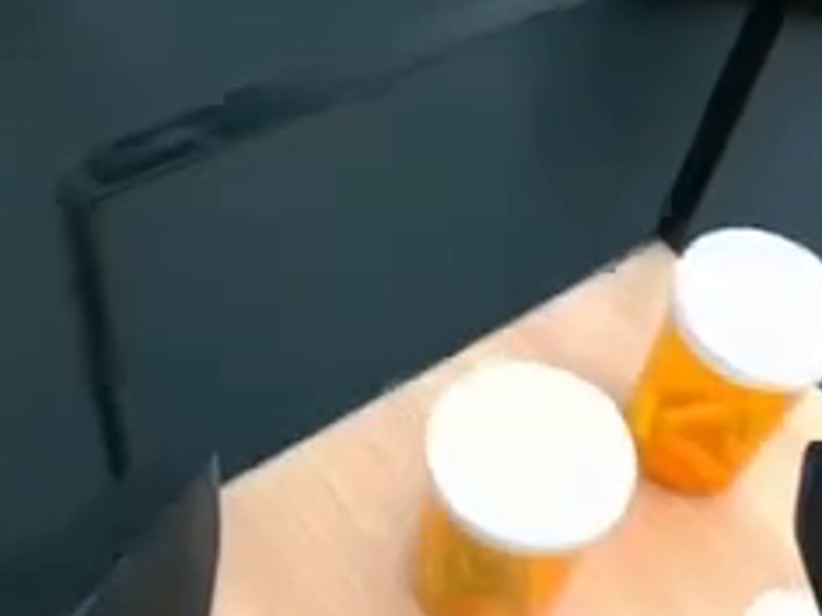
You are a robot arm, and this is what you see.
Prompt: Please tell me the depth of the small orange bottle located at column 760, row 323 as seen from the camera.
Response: The camera is separated from the small orange bottle located at column 760, row 323 by 277 mm.

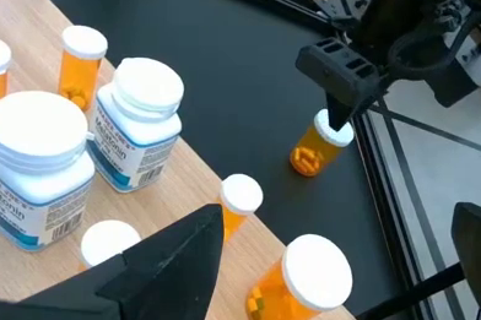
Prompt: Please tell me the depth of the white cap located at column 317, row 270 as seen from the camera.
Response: The camera is separated from the white cap located at column 317, row 270 by 231 mm.

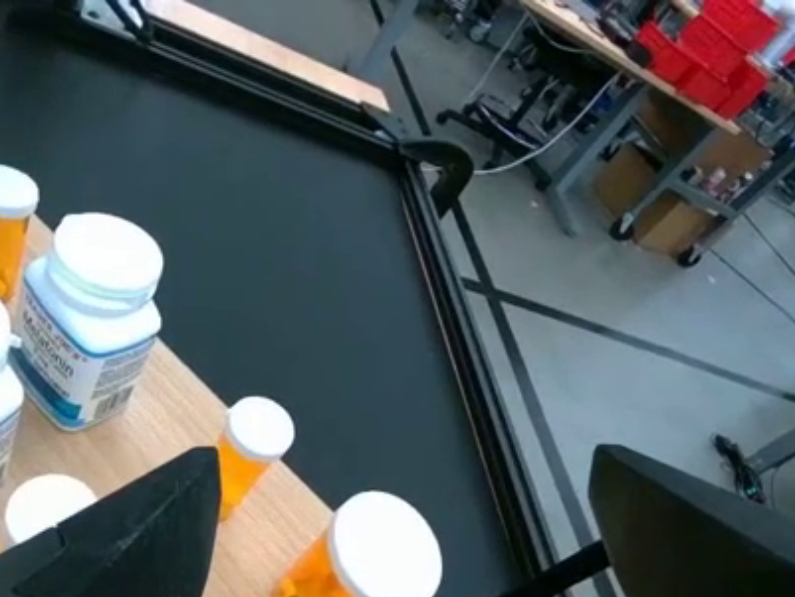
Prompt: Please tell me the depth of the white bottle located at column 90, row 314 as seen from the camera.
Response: The camera is separated from the white bottle located at column 90, row 314 by 234 mm.

